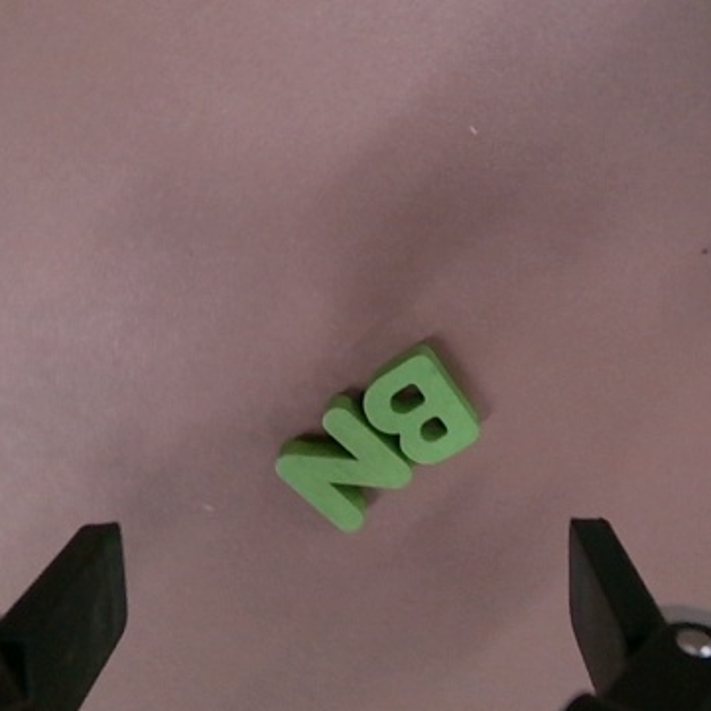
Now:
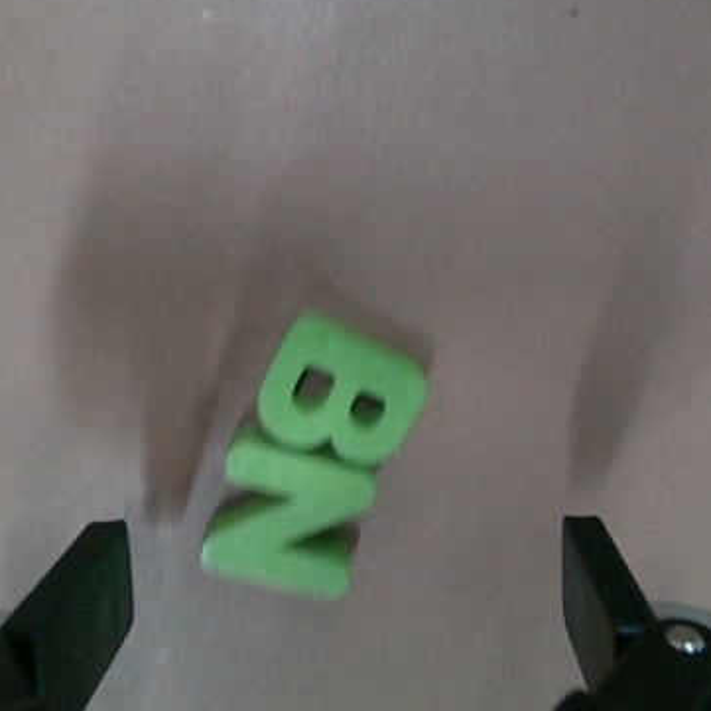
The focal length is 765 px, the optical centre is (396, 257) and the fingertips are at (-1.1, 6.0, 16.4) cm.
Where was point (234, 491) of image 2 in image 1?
[315, 431]
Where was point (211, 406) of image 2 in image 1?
[331, 371]
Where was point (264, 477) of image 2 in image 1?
[344, 436]
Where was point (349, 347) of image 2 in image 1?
[442, 387]
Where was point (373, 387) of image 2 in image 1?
[444, 418]
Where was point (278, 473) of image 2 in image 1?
[355, 438]
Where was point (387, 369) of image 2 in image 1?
[458, 410]
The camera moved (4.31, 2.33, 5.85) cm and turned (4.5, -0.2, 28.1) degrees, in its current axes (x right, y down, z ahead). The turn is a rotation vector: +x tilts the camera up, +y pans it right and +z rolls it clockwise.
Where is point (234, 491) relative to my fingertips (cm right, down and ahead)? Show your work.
In image 1: (315, 431)
Lens distortion: small
Without the rotation = (315, 431) rotated by (-4.5, 0.2, -28.1) degrees = (424, 511)
Parallax in x = 424 - 234 = 190 px
Pixels from centre = 424 - 396 = 28 px
Depth = (focal length * move right - pixels from centre * move ahead) / parallax = (765 * 4.31 - 28 * 5.85) / 190 = (3297.15 - 163.8) / 190 = 3133.35 / 190 = 16.5 cm
Right of the camera = (x - centre x) * depth / focal length = (234 - 396) * 16.5 / 765 = -3.5 cm
Down from the camera = (y - centre y) * depth / focal length = (491 - 257) * 16.5 / 765 = 5.0 cm
From the fingertips = (right, down, depth) - fingertips = (-3.5, 5.0, 16.5) - (-1.1, 6.0, 16.4) = (-2.4, -1.0, 0.1) cm
Is that point where the fingertips would close? maybe
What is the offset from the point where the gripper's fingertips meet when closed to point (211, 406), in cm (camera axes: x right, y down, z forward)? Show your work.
In image 1: (331, 371)
Lens distortion: small
Without the rotation = (331, 371) rotated by (-4.5, 0.2, -28.1) degrees = (409, 448)
Parallax in x = 409 - 211 = 198 px
Pixels from centre = 409 - 396 = 13 px
Depth = (focal length * move right - pixels from centre * move ahead) / parallax = (765 * 4.31 - 13 * 5.85) / 198 = (3297.15 - 76.05) / 198 = 3221.1 / 198 = 16.3 cm
Right of the camera = (x - centre x) * depth / focal length = (211 - 396) * 16.3 / 765 = -3.9 cm
Down from the camera = (y - centre y) * depth / focal length = (406 - 257) * 16.3 / 765 = 3.2 cm
From the fingertips = (right, down, depth) - fingertips = (-3.9, 3.2, 16.3) - (-1.1, 6.0, 16.4) = (-2.8, -2.8, -0.1) cm
Is that point where the fingertips would close? no
